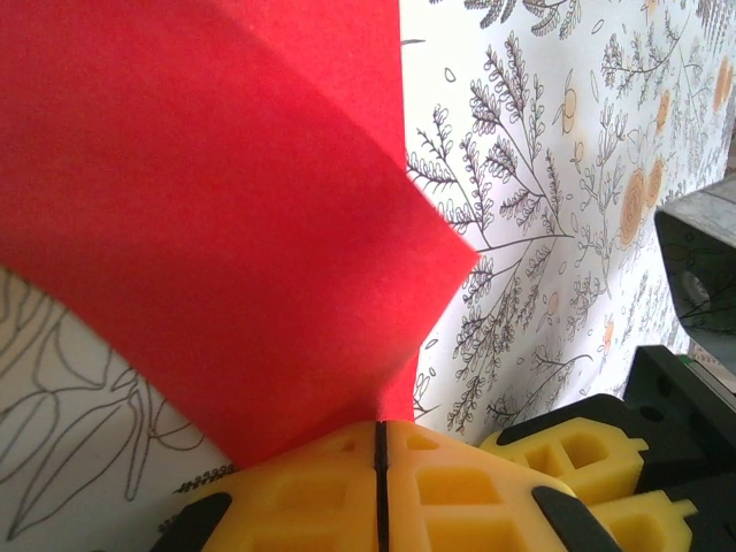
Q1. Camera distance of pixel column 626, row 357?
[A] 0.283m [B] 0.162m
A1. A

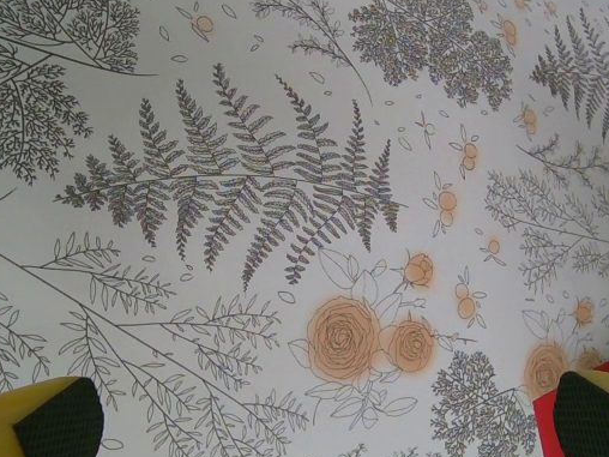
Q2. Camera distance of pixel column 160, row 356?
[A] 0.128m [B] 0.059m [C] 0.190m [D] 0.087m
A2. C

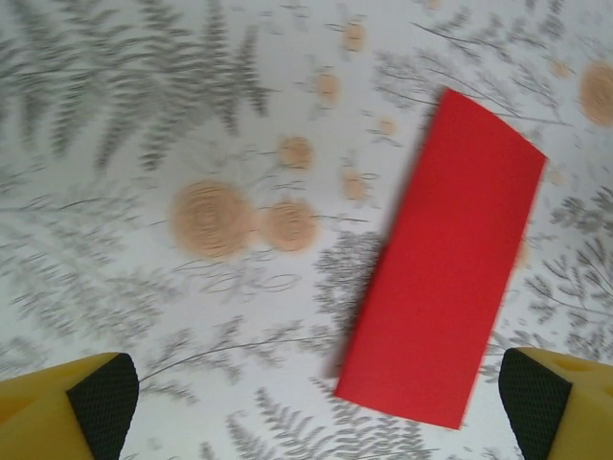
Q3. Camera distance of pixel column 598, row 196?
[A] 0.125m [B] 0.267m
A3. B

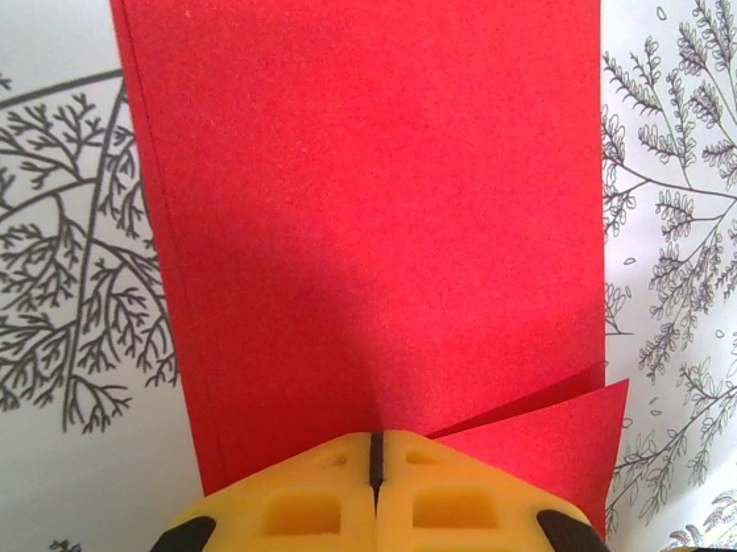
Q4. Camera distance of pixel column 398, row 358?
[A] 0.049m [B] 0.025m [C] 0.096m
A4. C

